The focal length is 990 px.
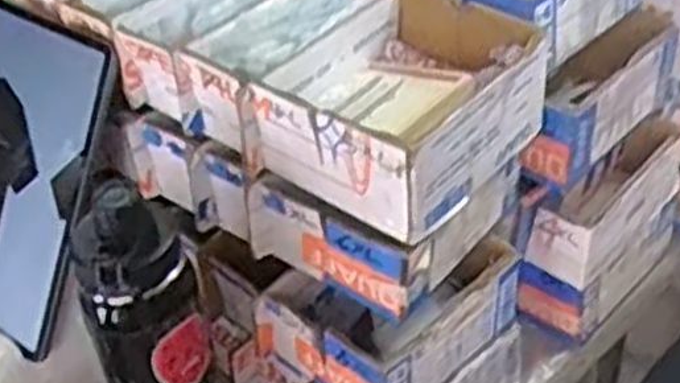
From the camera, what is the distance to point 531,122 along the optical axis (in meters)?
0.699

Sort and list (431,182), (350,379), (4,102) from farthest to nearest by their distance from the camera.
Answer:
(4,102), (350,379), (431,182)

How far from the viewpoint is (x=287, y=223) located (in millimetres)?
713

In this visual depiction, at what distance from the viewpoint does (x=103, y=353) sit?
2.303 feet

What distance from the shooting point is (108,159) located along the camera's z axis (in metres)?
0.782

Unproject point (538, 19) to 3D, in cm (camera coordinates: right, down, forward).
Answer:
(14.1, -12.3, 70.5)

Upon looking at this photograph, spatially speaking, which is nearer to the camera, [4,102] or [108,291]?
[108,291]

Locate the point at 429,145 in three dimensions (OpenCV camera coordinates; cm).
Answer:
(5.4, -2.7, 59.7)

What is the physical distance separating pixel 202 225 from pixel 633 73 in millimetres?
356

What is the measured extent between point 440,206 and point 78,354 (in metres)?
0.372

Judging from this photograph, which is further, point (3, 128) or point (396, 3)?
point (3, 128)

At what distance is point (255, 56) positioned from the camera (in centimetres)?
69.4

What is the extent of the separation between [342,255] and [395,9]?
0.193 metres

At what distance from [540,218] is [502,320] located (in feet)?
0.293

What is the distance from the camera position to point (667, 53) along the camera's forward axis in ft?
2.666

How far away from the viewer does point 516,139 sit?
69.1 centimetres

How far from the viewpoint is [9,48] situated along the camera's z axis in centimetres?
80.1

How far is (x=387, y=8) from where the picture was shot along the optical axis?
0.739 m

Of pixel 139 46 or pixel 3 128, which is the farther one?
pixel 3 128

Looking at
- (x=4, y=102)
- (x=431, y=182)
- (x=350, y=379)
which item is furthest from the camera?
(x=4, y=102)

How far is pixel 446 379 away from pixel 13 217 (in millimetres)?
372

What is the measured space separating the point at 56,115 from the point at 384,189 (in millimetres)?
300

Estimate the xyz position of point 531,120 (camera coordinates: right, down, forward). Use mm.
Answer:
(136, -50, 699)
